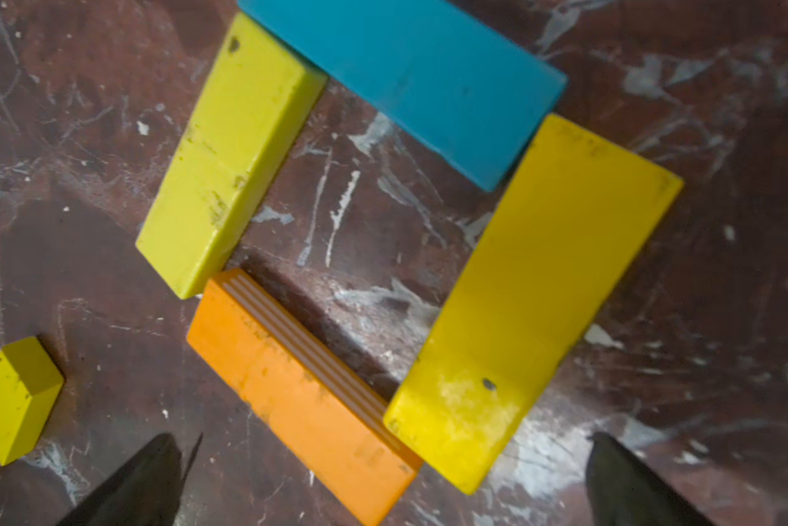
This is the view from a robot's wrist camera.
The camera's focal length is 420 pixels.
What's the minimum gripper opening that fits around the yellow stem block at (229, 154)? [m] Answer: 0.032 meters
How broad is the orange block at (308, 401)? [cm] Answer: 3.2 centimeters
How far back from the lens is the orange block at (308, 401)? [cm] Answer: 13.2 centimeters
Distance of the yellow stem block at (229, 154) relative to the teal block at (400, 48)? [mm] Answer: 62 millimeters
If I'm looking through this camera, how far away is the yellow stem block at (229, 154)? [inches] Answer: 5.2 inches
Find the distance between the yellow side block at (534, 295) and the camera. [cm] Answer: 10.0 centimeters
